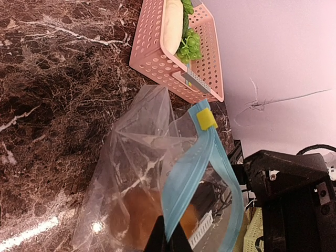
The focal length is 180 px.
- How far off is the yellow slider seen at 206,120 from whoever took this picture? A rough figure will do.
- 12 centimeters
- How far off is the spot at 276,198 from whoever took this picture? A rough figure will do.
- 13 centimeters
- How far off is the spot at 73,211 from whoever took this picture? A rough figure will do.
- 19 centimeters
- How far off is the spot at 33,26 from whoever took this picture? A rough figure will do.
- 17 centimeters
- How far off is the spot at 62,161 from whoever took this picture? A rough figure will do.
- 19 centimeters
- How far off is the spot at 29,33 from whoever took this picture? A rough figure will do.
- 17 centimeters
